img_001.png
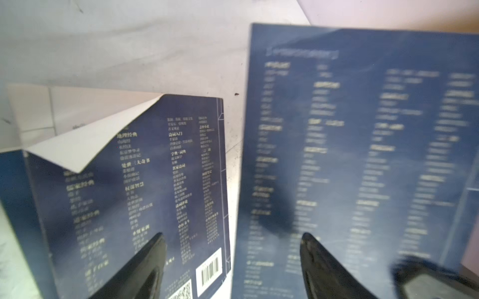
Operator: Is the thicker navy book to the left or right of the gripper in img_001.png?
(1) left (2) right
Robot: (2)
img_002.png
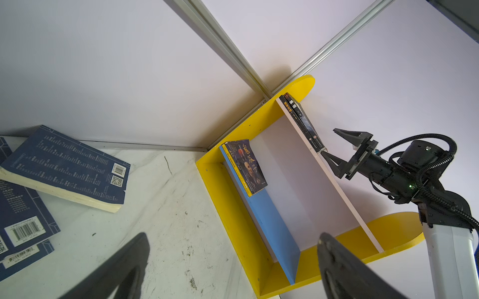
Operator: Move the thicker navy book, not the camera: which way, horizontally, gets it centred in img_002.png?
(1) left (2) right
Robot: (2)
